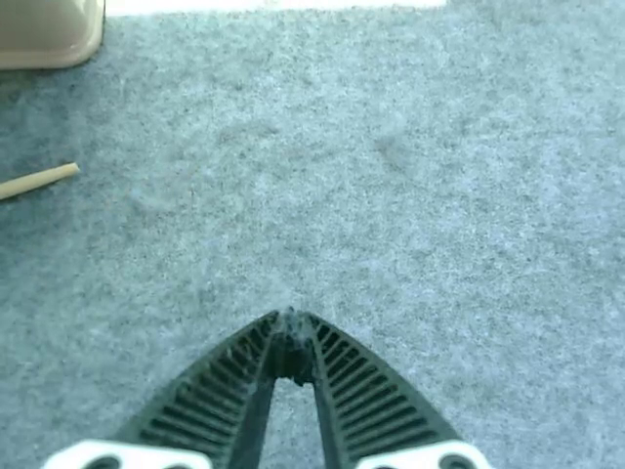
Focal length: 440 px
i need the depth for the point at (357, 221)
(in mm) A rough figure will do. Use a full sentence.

From the lens, the point at (357, 221) is about 184 mm away.

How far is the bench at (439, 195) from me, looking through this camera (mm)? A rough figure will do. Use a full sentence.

The distance from the camera to the bench at (439, 195) comes out to 193 mm.

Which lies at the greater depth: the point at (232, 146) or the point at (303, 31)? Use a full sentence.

Between the point at (232, 146) and the point at (303, 31), the greater distance from the camera belongs to the point at (303, 31).

